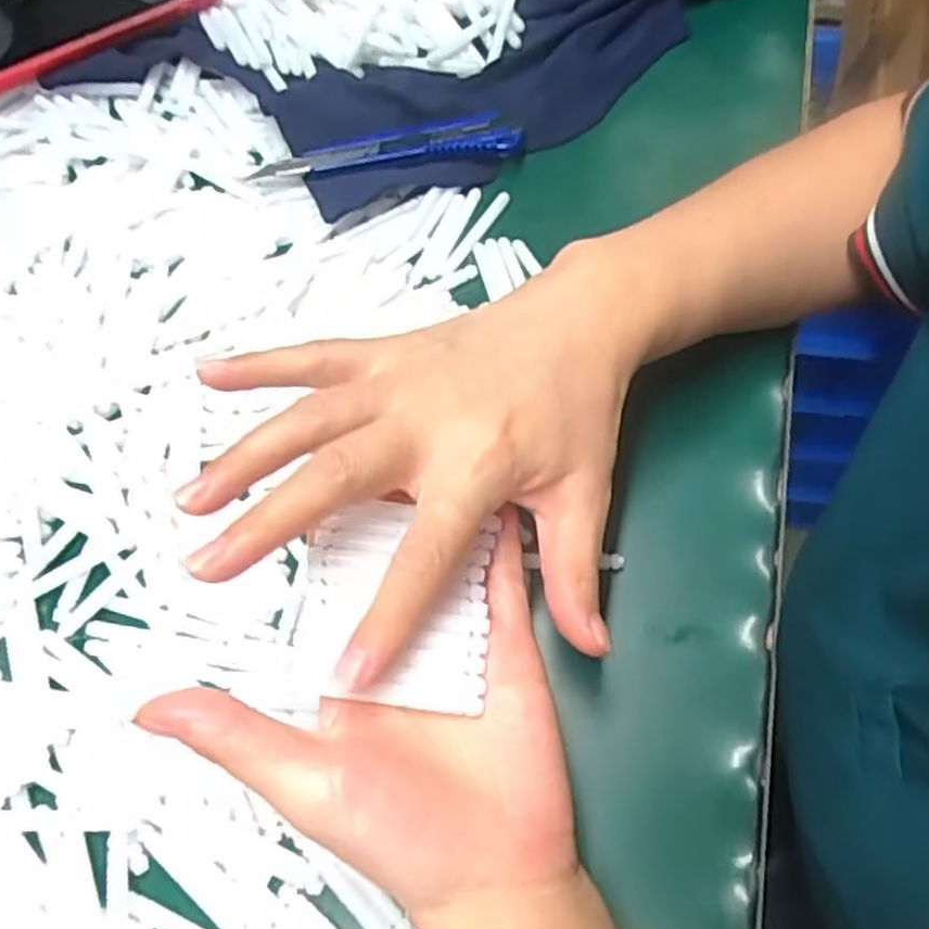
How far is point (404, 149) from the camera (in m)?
0.420
